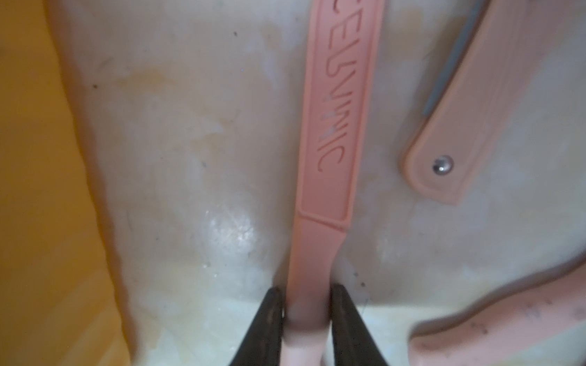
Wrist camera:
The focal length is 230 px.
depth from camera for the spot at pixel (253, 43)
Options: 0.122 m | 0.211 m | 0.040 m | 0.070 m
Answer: 0.070 m
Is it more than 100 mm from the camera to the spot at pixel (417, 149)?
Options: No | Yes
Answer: No
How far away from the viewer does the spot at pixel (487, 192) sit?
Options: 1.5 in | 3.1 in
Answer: 3.1 in
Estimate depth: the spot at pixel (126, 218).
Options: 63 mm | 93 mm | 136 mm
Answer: 93 mm
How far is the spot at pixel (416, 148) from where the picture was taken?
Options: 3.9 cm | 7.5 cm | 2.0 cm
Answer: 7.5 cm
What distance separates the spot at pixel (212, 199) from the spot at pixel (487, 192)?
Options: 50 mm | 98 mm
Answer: 98 mm
